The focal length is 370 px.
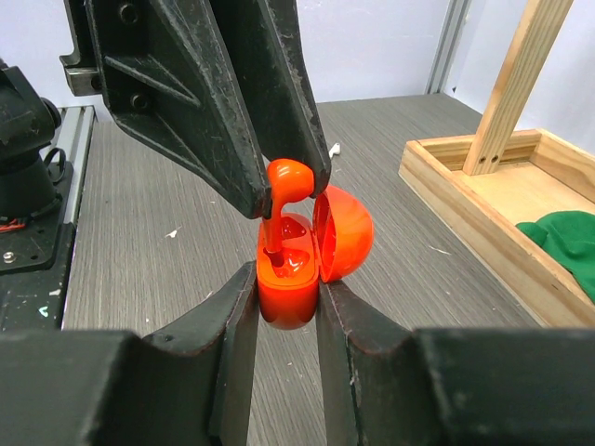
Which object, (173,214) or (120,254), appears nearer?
(120,254)

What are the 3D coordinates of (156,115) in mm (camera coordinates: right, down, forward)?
(-53, -43, 141)

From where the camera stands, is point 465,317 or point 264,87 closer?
point 264,87

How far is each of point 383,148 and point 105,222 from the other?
40.9 centimetres

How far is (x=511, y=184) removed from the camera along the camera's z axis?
50.0 cm

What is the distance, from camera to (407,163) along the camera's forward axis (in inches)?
19.20

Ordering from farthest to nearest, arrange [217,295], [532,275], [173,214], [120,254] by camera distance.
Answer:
[173,214]
[120,254]
[532,275]
[217,295]

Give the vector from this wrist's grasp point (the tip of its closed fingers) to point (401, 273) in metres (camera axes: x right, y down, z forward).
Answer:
(0.112, 0.029, 0.219)

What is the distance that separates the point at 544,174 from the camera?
526mm

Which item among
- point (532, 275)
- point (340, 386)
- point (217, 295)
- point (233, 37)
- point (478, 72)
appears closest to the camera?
point (340, 386)

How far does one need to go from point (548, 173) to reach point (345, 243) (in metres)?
0.553

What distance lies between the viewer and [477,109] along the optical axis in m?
0.756

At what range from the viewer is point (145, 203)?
0.436 m

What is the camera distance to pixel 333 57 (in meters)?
0.719

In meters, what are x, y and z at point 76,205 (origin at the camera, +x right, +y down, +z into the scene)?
(-0.252, -0.025, 0.423)

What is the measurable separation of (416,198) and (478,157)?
0.111 m

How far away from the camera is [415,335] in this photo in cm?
3.6

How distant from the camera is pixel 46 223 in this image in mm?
385

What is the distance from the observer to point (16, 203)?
0.369 metres

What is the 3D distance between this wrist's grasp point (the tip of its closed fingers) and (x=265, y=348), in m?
0.169

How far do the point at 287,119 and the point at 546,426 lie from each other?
0.106m

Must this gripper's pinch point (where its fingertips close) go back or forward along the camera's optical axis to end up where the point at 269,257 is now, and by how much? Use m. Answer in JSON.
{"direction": "back", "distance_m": 0.026}

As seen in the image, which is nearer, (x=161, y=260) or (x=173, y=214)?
(x=161, y=260)

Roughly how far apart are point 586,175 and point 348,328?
553mm

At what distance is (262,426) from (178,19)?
247mm

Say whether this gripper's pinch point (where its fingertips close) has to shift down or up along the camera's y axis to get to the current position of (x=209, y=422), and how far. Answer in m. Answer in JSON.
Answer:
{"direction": "down", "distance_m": 0.019}

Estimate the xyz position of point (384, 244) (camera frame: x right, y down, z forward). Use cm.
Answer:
(10.1, 1.9, 40.0)
